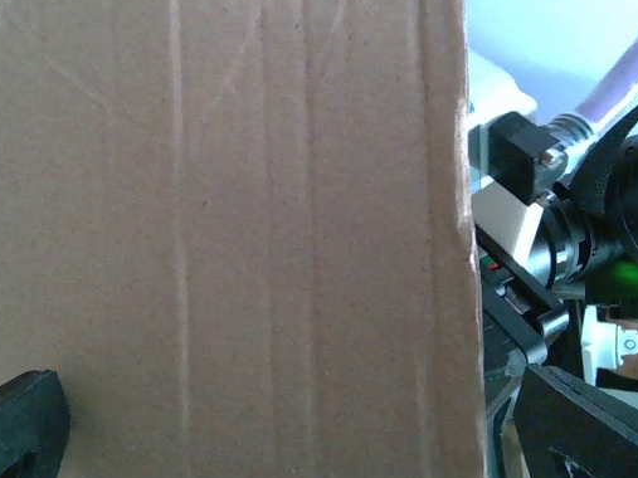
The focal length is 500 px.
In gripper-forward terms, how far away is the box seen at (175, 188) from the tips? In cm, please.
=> 1.7 centimetres
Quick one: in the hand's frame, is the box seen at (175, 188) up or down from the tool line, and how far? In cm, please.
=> up by 3.7 centimetres
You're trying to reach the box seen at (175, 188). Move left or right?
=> left
